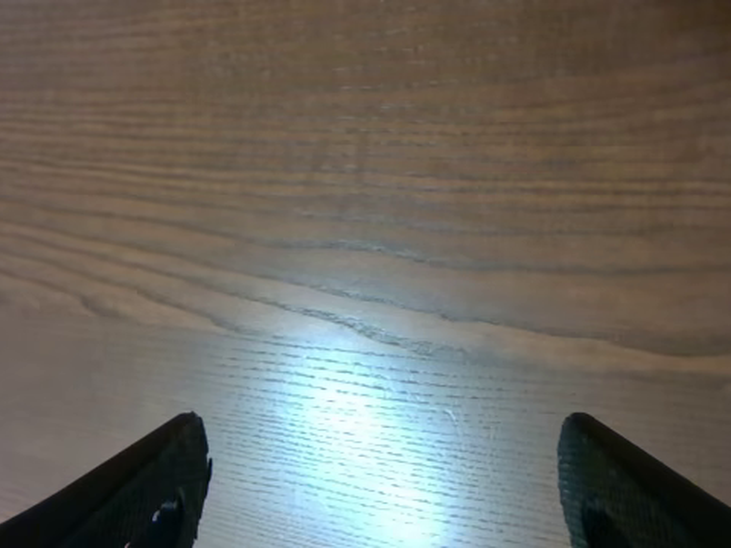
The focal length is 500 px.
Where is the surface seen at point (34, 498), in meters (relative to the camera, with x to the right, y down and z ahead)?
(-0.235, 0.159, 0.353)

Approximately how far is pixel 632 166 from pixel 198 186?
0.21 m

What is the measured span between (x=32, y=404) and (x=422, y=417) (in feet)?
0.87

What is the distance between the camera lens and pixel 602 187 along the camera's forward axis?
0.680ft

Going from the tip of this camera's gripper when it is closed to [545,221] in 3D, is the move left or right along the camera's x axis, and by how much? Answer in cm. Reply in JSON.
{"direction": "right", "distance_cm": 7.8}

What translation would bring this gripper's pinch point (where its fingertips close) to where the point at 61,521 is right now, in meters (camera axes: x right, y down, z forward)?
(-0.037, -0.006, -0.038)

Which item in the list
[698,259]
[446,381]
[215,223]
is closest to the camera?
[698,259]

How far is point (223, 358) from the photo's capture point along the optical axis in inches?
11.08

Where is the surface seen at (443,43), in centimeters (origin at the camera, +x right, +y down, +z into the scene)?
(3.4, -10.1, 21.5)

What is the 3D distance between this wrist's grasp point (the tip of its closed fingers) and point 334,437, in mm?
184

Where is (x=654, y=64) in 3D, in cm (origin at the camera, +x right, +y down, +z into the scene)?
(11.5, -8.4, 19.3)

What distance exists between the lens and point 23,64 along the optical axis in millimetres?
283

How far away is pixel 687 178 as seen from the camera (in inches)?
7.76

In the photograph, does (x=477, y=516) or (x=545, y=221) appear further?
(x=477, y=516)

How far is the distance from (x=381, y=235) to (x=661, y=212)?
12.2cm

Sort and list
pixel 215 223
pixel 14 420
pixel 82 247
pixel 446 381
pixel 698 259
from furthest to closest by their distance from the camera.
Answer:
1. pixel 14 420
2. pixel 82 247
3. pixel 215 223
4. pixel 446 381
5. pixel 698 259

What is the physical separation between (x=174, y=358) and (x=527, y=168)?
0.724 ft

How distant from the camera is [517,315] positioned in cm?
22.8

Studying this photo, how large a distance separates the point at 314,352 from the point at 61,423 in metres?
0.20

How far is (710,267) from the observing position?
201 millimetres

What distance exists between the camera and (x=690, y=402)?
0.700 feet

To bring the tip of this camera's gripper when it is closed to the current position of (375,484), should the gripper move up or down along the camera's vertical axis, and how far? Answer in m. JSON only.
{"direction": "down", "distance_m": 0.080}

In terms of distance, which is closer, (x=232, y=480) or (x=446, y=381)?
(x=446, y=381)

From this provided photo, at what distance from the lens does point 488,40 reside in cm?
20.9

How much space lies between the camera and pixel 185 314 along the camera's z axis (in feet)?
0.93

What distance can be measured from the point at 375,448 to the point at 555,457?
91 mm
